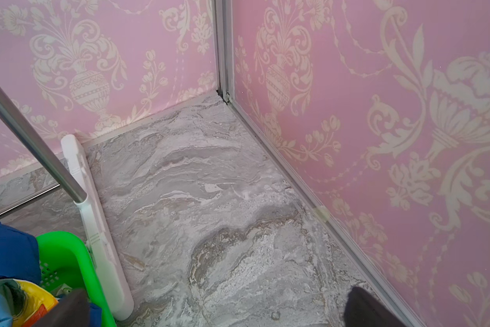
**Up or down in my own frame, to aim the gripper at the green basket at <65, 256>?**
down

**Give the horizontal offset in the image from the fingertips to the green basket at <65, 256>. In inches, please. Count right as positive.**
-9

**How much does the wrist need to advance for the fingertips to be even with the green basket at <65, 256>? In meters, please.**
0.22

